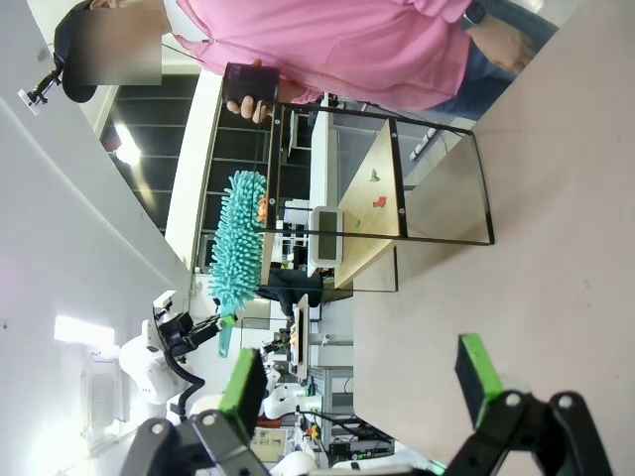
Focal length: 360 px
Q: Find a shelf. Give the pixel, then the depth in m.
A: x=382, y=189, 0.55 meters
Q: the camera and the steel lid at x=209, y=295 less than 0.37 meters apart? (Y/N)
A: can't see any steel lid
